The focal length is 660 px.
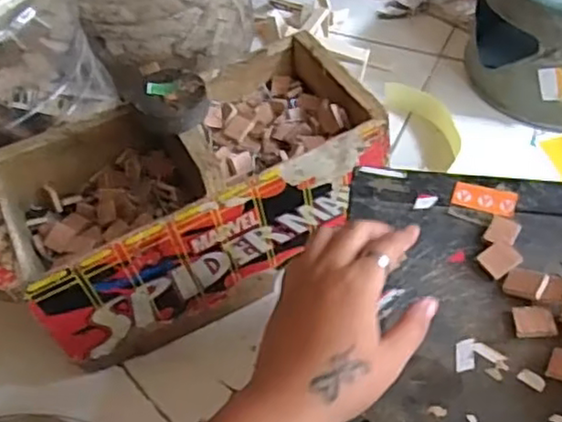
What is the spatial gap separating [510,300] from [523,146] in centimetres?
39.2

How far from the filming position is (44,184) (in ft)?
2.198

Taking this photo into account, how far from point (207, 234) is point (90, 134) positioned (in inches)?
6.63

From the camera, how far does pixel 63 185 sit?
68.2 centimetres

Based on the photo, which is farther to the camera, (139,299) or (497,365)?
(139,299)

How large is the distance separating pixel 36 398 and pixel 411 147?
1.629 ft

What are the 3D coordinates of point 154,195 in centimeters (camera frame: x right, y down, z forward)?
(-12.0, -1.5, 64.3)

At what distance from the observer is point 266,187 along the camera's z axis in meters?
0.578

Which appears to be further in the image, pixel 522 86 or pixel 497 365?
pixel 522 86

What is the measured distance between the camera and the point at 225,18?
812 mm

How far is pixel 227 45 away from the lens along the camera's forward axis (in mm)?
827

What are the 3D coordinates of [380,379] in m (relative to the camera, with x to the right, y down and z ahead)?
(0.053, 0.090, 0.350)

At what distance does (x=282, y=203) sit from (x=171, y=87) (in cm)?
14.3

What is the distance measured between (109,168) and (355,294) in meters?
0.403

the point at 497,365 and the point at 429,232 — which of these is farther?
the point at 429,232

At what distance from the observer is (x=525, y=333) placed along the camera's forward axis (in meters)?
0.411

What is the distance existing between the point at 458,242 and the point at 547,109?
0.399 m

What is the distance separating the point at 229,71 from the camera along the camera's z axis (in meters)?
0.681

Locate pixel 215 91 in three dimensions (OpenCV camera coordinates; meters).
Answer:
(-0.067, -0.123, 0.682)

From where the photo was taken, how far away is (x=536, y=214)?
47.1 cm

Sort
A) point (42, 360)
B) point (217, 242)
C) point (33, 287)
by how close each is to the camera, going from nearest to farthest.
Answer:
point (33, 287) < point (217, 242) < point (42, 360)

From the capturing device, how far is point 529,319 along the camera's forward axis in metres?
0.415

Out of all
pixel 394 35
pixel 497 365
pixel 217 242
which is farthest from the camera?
pixel 394 35
